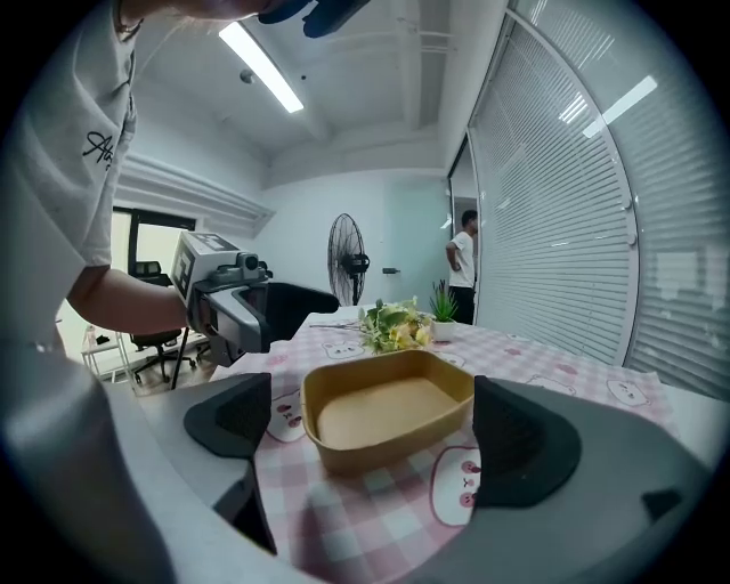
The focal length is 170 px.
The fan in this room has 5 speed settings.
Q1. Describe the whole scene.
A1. A gripper's two dark jaws reach over a table covered with a pink and white checked cloth, where an empty tan container sits near some flowers and a small potted plant. On the left, someone in a white top holds another gripper device. Behind the table are a fan, an office chair, a window, glass partitions with blinds, and a person standing in a doorway.

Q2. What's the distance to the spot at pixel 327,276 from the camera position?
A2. Its depth is about 2.538 m.

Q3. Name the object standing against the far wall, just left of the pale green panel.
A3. It is a standing fan.

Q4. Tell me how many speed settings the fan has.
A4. The fan has 5 speed settings.

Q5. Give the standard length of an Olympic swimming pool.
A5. An Olympic swimming pool is 50 metres long.

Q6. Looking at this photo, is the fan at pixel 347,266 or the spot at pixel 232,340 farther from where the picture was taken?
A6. The farther one is the fan at pixel 347,266.

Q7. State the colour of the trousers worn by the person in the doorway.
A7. The trousers are black.

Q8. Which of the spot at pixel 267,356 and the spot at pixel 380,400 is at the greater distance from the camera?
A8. The more distant is the spot at pixel 267,356.

